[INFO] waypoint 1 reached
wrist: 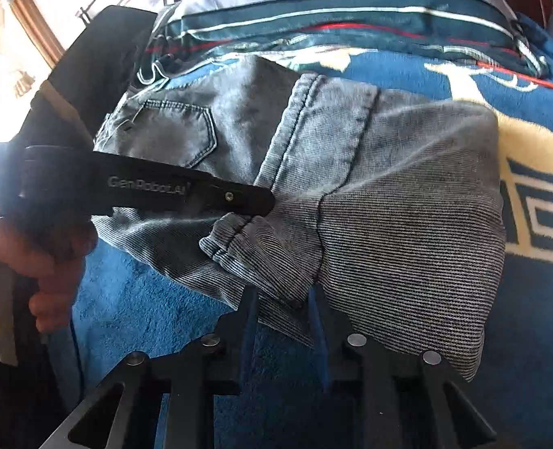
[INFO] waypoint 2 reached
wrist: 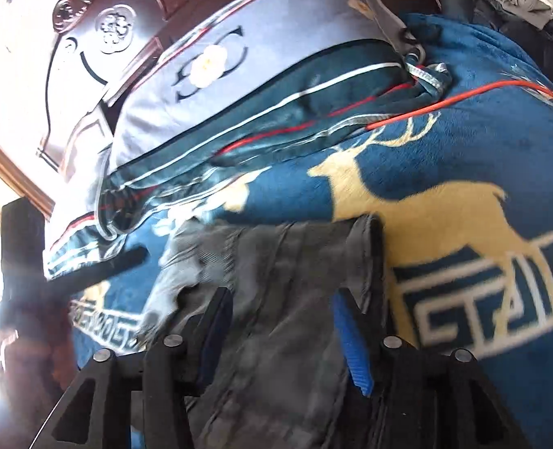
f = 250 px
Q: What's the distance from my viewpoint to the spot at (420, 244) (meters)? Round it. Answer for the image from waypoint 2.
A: 0.16
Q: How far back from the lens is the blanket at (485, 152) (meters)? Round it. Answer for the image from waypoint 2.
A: 0.15
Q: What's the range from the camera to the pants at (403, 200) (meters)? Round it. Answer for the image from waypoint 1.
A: 0.10
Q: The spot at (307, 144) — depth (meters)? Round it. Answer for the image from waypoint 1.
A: 0.15
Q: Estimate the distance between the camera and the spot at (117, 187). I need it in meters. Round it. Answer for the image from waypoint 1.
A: 0.07
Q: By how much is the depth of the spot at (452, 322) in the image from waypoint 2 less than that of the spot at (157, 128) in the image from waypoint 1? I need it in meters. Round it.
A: 0.10
